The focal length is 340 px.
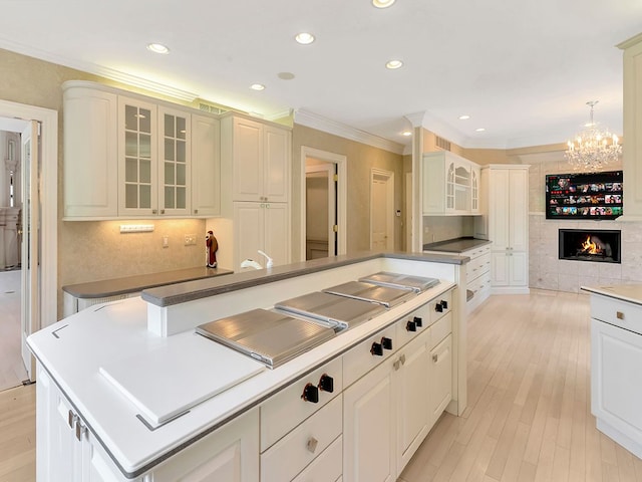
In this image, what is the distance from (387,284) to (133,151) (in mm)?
2443

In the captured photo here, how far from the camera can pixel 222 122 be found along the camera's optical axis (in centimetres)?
359

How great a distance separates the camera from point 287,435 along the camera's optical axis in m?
1.03

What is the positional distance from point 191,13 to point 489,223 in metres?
5.42

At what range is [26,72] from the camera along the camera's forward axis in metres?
2.61

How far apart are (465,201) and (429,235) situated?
31.9 inches

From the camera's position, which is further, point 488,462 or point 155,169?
point 155,169

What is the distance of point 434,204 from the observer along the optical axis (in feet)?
14.9

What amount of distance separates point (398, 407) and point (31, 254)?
117 inches

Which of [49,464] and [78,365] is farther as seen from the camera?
[49,464]

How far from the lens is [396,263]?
2576 millimetres

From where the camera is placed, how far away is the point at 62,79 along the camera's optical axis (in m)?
2.78

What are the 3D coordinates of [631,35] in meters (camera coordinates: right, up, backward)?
(2.29, 1.51, -2.52)

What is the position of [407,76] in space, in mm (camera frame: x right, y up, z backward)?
(818, 1546, -3221)

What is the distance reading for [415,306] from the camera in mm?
1736

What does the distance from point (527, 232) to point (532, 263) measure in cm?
84

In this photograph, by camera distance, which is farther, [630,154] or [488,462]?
[630,154]

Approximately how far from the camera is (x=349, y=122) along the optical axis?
4.68 m

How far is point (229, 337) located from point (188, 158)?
2599mm

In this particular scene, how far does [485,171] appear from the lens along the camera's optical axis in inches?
234

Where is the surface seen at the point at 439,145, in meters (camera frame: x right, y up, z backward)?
(1.73, 1.40, -4.98)

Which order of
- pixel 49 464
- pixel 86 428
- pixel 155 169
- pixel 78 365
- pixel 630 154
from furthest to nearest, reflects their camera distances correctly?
pixel 155 169, pixel 630 154, pixel 49 464, pixel 78 365, pixel 86 428

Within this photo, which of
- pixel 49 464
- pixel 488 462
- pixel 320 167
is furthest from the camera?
pixel 320 167
